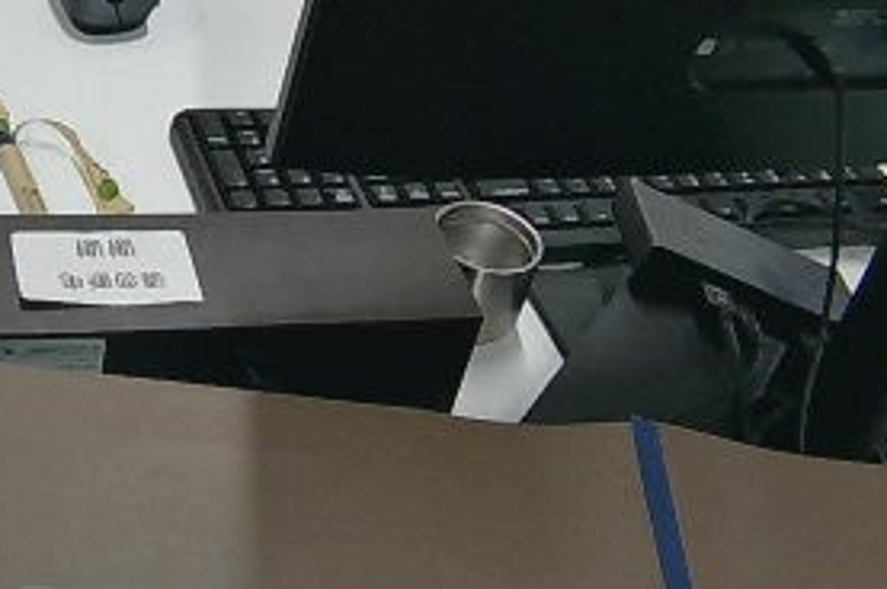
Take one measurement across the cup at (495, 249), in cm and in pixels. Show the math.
Real size ~ 6.1 cm
Edges: (480, 204), (518, 316)
Size in pixels = sqrt((518 - 480)**2 + (316 - 204)**2) = 118 px
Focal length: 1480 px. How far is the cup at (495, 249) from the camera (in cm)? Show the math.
Depth = focal length * real size / size in pixels = 1480 * 6.1 / 118 = 76.5 cm
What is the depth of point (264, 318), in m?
0.65
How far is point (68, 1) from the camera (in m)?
0.93
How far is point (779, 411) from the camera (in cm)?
70.7
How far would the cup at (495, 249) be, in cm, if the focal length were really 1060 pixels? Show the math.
Depth = focal length * real size / size in pixels = 1060 * 6.1 / 118 = 54.8 cm
